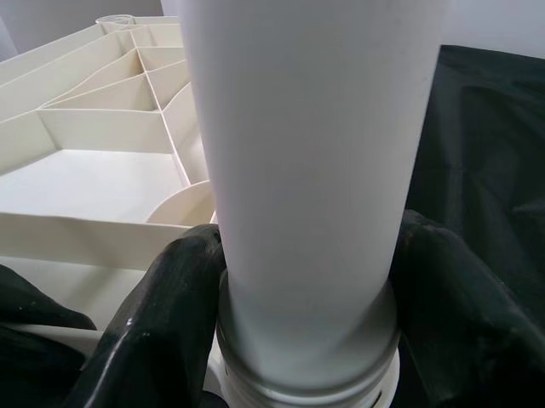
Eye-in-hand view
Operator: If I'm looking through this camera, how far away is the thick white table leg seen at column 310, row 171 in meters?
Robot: 0.051 metres
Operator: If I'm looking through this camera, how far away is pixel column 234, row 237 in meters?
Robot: 0.061 metres
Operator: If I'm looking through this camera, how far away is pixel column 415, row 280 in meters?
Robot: 0.069 metres
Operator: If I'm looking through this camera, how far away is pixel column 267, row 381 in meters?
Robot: 0.071 metres
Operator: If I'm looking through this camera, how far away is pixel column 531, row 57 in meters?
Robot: 0.371 metres
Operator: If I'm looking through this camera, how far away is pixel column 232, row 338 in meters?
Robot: 0.076 metres
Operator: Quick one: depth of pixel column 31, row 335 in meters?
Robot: 0.121 metres
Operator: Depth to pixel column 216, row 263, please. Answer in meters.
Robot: 0.076 metres
